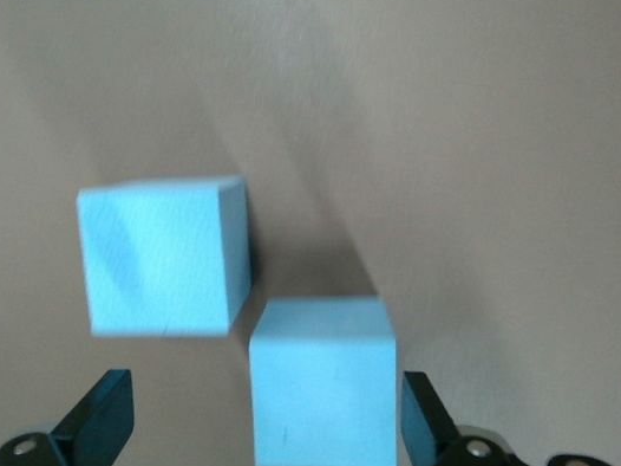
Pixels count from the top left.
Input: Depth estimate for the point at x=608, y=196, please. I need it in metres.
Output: about 0.232 m
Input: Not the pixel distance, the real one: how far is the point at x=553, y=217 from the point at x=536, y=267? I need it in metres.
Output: about 0.027 m
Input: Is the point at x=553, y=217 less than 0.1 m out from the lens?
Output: no
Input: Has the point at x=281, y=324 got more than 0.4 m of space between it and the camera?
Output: no
